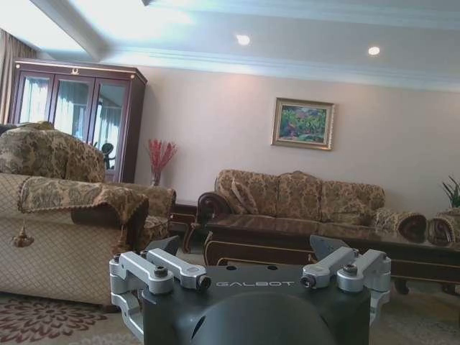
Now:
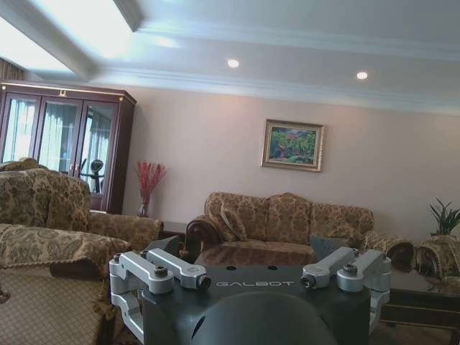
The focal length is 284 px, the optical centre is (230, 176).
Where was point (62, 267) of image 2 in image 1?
[83, 215]
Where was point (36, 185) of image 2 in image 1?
[54, 144]
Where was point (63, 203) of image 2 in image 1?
[80, 164]
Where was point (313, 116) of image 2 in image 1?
[323, 94]
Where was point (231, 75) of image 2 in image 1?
[242, 53]
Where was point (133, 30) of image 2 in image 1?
[145, 4]
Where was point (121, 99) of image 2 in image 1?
[132, 77]
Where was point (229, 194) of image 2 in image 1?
[240, 171]
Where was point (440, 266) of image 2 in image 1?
[454, 235]
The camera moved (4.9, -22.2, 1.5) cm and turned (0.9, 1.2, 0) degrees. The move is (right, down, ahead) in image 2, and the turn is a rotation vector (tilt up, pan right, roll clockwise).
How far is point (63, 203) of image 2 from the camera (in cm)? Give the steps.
Match in image 1: (80, 164)
Lens distortion: small
With the camera's turn undone = (80, 164) rotated by (-0.9, -1.2, 0) degrees = (72, 168)
Disparity in y = 168 − 203 = -35 px
Pixels from centre = 168 − 176 = -8 px
Depth = (focal length × move down − pixels from centre × move ahead) / disparity = (284 × (-22.2) − (-8) × 1.5) / (-35) = (-6304.8 − (-12)) / (-35) = -6292.8 / (-35) = 179.8 cm
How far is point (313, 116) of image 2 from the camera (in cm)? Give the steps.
Match in image 1: (323, 94)
Lens distortion: small
With the camera's turn undone = (323, 94) rotated by (-0.9, -1.2, 0) degrees = (316, 99)
Disparity in y = 99 − 116 = -17 px
Pixels from centre = 99 − 176 = -77 px
Depth = (focal length × move down − pixels from centre × move ahead) / disparity = (284 × (-22.2) − (-77) × 1.5) / (-17) = (-6304.8 − (-115.5)) / (-17) = -6189.3 / (-17) = 364.1 cm
